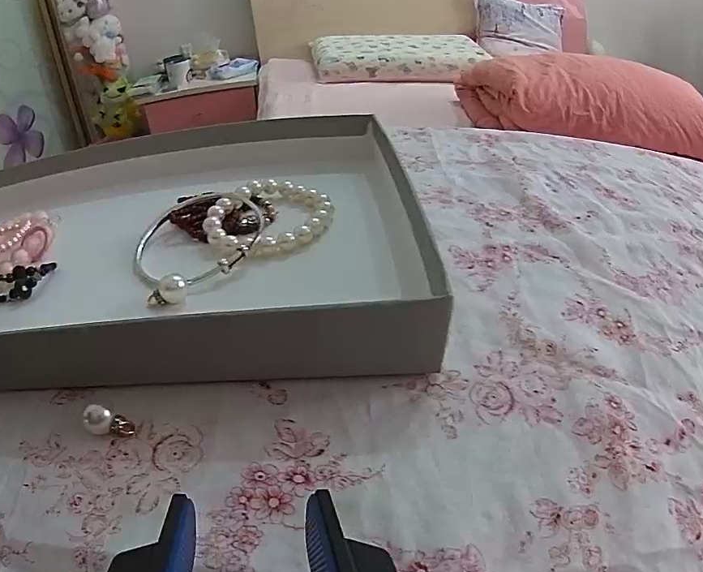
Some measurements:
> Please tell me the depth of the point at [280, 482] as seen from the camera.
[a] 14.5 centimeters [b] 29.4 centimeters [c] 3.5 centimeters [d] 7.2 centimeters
[a] 14.5 centimeters
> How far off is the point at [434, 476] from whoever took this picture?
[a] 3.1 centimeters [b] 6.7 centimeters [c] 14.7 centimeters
[c] 14.7 centimeters
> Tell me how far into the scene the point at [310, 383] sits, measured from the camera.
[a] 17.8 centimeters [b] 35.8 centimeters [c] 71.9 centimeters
[a] 17.8 centimeters
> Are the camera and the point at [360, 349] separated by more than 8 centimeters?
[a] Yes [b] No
[a] Yes
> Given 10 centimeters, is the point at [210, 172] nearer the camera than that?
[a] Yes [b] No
[b] No
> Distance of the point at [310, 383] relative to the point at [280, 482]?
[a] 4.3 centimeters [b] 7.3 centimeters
[a] 4.3 centimeters
